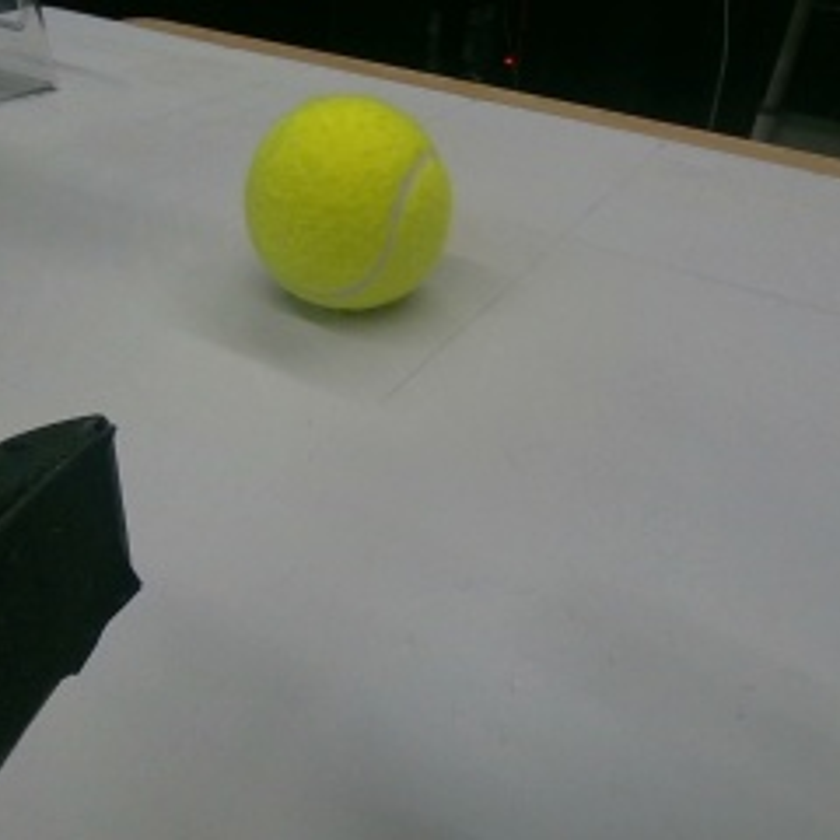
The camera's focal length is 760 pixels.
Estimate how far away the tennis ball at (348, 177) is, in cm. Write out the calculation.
True size ≈ 6.2 cm
Opposite edges: (348, 96), (348, 309)
Size in the image = 309 − 96 = 213 px
Depth = focal length × true size / size in the image = 760 × 6.2 / 213 = 22.1 cm
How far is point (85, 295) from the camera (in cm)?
25.7
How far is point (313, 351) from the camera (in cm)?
23.7
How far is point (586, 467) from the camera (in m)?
0.201
